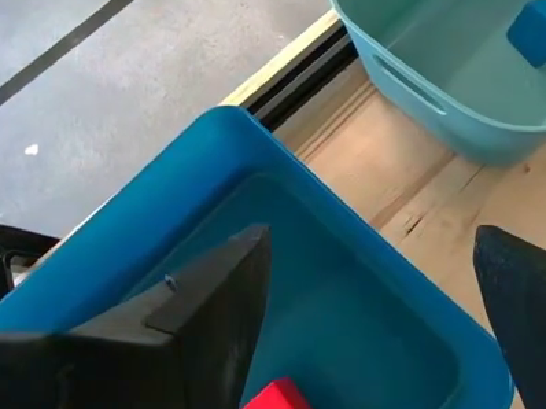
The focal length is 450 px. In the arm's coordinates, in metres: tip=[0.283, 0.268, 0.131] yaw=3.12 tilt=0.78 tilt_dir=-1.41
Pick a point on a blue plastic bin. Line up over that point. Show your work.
Blue plastic bin: pixel (379, 346)
Where the gripper would land: (406, 311)
Offset right in the image ≈ -0.015 m
Offset up in the image ≈ -0.016 m
Image right, in the arm's axes = (cos(yaw), sin(yaw)) = (cos(3.12), sin(3.12)) = (-1.000, 0.022)
Image up, in the arm's axes = (-sin(yaw), cos(yaw)) = (-0.022, -1.000)
Move = offset right × image right + offset up × image up = -0.015 × (-1.000, 0.022) + (-0.016) × (-0.022, -1.000) = (0.015, 0.016) m
Goal = tip + move = (0.283, 0.268) + (0.015, 0.016) = (0.298, 0.284) m
Length of the move = √(0.015² + 0.016²) = 0.022 m
Lined up before the move (within 0.02 m)? 0.022 ≥ 0.02, so no
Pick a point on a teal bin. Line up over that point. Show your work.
Teal bin: pixel (427, 15)
Where the gripper would land: (406, 311)
Offset right in the image ≈ 0.026 m
Offset up in the image ≈ 0.189 m
Image right, in the arm's axes = (cos(yaw), sin(yaw)) = (cos(3.12), sin(3.12)) = (-1.000, 0.022)
Image up, in the arm's axes = (-sin(yaw), cos(yaw)) = (-0.022, -1.000)
Move = offset right × image right + offset up × image up = 0.026 × (-1.000, 0.022) + 0.189 × (-0.022, -1.000) = (-0.030, -0.188) m
Goal = tip + move = (0.283, 0.268) + (-0.030, -0.188) = (0.253, 0.080) m
Length of the move = √((-0.030)² + (-0.188)²) = 0.190 m
Lined up before the move (within 0.02 m)? 0.190 ≥ 0.02, so no
